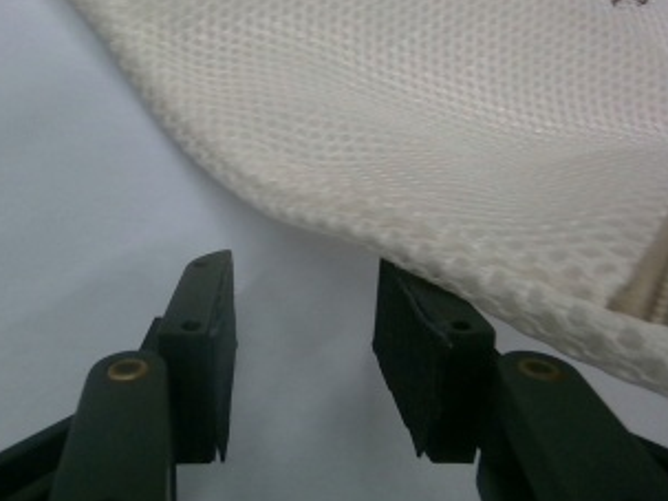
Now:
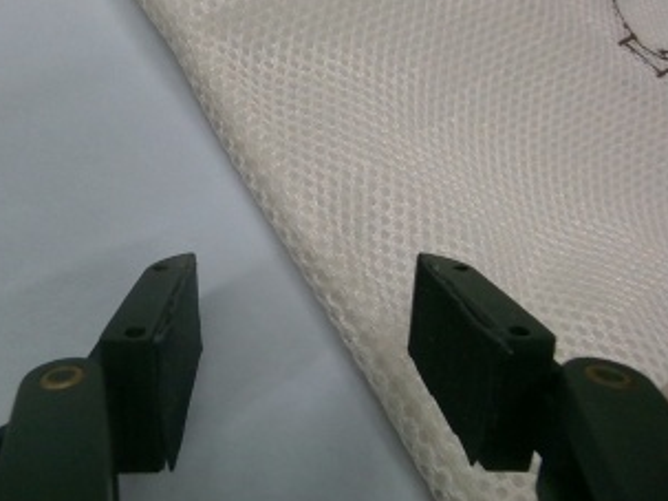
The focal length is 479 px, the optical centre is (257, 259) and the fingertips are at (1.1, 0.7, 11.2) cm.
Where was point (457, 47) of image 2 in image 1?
[390, 0]
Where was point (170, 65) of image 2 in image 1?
[103, 52]
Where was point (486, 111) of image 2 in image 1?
[430, 59]
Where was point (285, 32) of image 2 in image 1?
[210, 7]
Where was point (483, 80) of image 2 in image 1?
[423, 28]
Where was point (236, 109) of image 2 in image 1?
[168, 85]
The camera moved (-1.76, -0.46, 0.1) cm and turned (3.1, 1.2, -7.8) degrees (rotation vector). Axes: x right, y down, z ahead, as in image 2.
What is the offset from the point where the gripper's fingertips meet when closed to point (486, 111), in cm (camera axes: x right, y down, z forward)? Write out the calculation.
Same point in image 1: (430, 59)
Lens distortion: small
With the camera's turn undone = (430, 59) rotated by (-3.1, -1.2, 7.8) degrees = (439, 114)
Parallax in x = 439 - 486 = -47 px
Pixels from centre = 439 - 257 = 182 px
Depth = (focal length * move right - pixels from centre * move ahead) / parallax = (479 * (-1.76) - 182 * 0.1) / (-47) = (-843.04 - 18.2) / (-47) = -861.24 / (-47) = 18.3 cm
Right of the camera = (x - centre x) * depth / focal length = (486 - 257) * 18.3 / 479 = 8.7 cm
Down from the camera = (y - centre y) * depth / focal length = (111 - 259) * 18.3 / 479 = -5.7 cm
Offset = (right, down, depth) - fingertips = (8.7, -5.7, 18.3) - (1.1, 0.7, 11.2) = (7.6, -6.4, 7.1) cm
Is that point where the fingertips would close? no
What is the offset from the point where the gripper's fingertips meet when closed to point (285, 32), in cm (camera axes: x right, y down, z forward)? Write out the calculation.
Same point in image 1: (210, 7)
Lens distortion: small
With the camera's turn undone = (210, 7) rotated by (-3.1, -1.2, 7.8) degrees = (233, 34)
Parallax in x = 233 - 285 = -52 px
Pixels from centre = 233 - 257 = -24 px
Depth = (focal length * move right - pixels from centre * move ahead) / parallax = (479 * (-1.76) - (-24) * 0.1) / (-52) = (-843.04 - (-2.4)) / (-52) = -840.64 / (-52) = 16.2 cm
Right of the camera = (x - centre x) * depth / focal length = (285 - 257) * 16.2 / 479 = 0.9 cm
Down from the camera = (y - centre y) * depth / focal length = (32 - 259) * 16.2 / 479 = -7.7 cm
Offset = (right, down, depth) - fingertips = (0.9, -7.7, 16.2) - (1.1, 0.7, 11.2) = (-0.2, -8.4, 5.0) cm
Is that point where the fingertips would close? no
